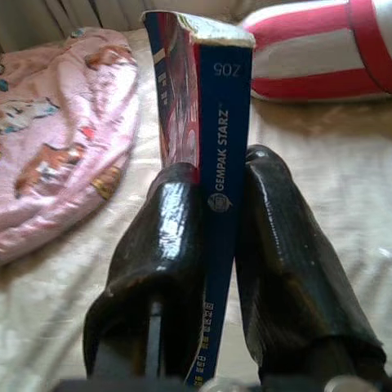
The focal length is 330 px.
Can you tell if the point at 136,121 is more than 200 centimetres away from the camera? Reply YES or NO.
NO
Is the point at 311,174 nearer to the camera than the book @ 204,114, or the other way round?
the book @ 204,114
By how much does the camera's distance to the point at 22,158 exceed its distance to the point at 33,279?
roughly 23.4 centimetres
